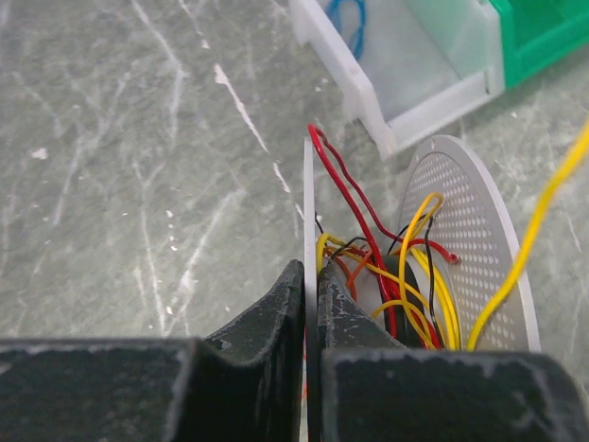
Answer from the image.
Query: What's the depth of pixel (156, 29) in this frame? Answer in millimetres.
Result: 407
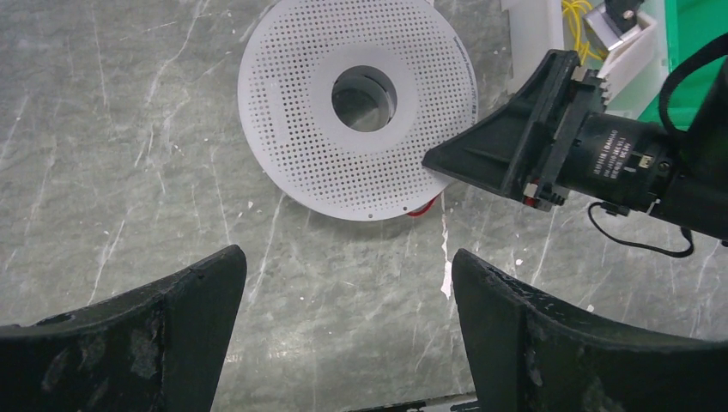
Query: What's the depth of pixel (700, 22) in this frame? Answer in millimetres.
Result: 414
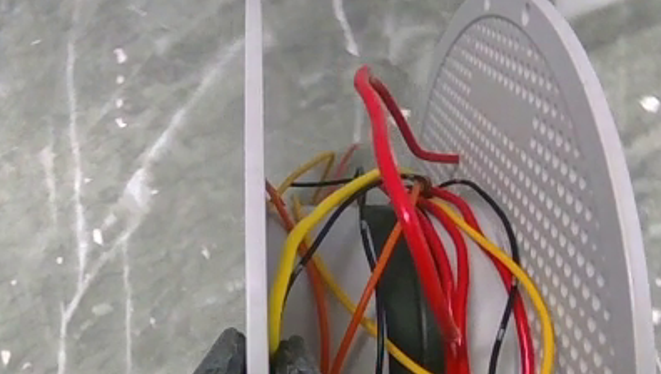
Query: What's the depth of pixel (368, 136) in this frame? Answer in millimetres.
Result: 328
